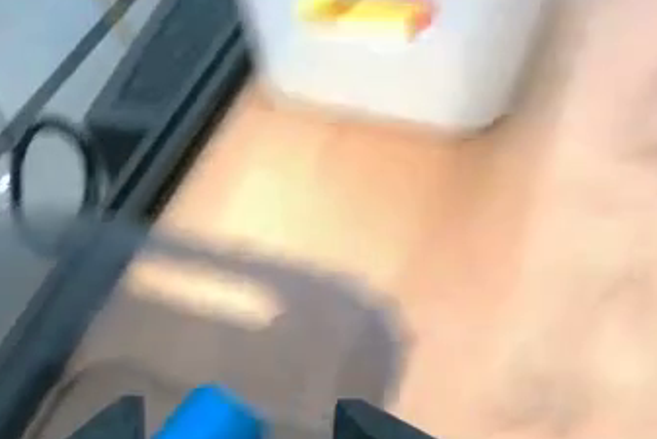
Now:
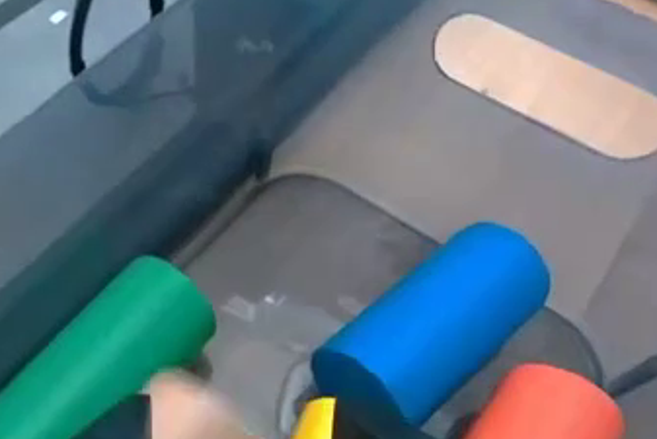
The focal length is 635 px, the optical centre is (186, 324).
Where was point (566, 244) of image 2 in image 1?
[318, 356]
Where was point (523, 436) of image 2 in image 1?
out of view
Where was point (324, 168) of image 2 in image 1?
[118, 349]
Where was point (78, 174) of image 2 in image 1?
out of view
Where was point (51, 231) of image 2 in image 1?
out of view
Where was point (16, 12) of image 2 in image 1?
out of view
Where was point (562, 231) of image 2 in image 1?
[314, 345]
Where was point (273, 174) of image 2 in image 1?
[77, 367]
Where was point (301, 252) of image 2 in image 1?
hidden
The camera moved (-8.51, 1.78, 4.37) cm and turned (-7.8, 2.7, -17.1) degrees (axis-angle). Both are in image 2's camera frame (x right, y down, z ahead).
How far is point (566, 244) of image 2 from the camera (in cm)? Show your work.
Same point in image 1: (318, 356)
Lens distortion: small
Without the rotation = (318, 356) rotated by (7.8, -2.7, 17.1) degrees = (285, 303)
Disparity in x = 285 - 566 = -281 px
Pixels from centre = 285 - 186 = 99 px
Depth = (focal length * move right - pixels from centre * move ahead) / disparity = (635 * (-8.51) - 99 * 4.37) / (-281) = (-5403.85 - 432.63) / (-281) = -5836.48 / (-281) = 20.8 cm
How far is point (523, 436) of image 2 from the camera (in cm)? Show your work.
Same point in image 1: out of view, so can't triangulate
Depth ~ 14.1 cm
